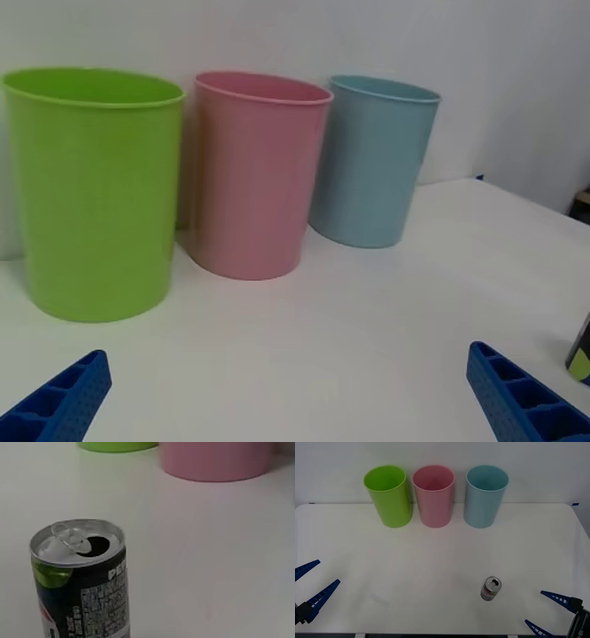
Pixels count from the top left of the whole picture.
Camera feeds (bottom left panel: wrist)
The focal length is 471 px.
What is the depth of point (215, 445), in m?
0.561
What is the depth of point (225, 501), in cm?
53.4
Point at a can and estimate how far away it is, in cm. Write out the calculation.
Position in the image: (84, 612)
Opposite edges: (40, 615), (129, 609)
Apparent size = √((129 − 40)² + (615 − 609)²) = 89 px
Physical size ≈ 5.1 cm
Distance = focal length × physical size / apparent size = 471 × 5.1 / 89 = 27.0 cm
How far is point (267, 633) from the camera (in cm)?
33.3
